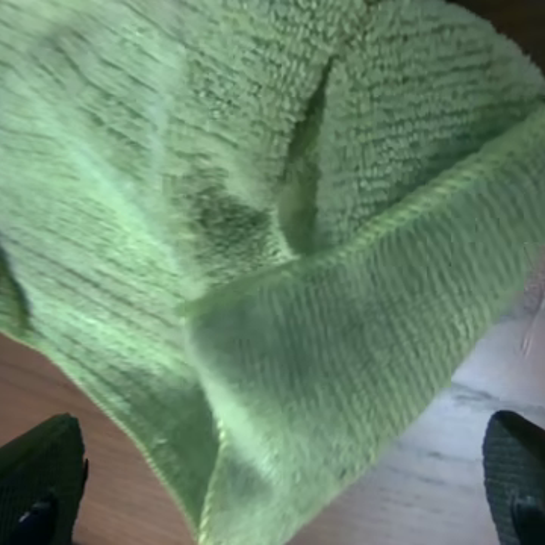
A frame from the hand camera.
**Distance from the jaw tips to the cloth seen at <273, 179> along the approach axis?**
About 4.2 centimeters, forward only.

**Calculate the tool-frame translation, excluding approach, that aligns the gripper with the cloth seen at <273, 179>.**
It's 0.1 centimeters to the left and 4.3 centimeters up.

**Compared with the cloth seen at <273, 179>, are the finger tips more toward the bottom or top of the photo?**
The finger tips are closer to the bottom edge than the cloth seen at <273, 179>.

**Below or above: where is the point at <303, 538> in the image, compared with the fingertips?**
The point at <303, 538> appears below the fingertips in the image.

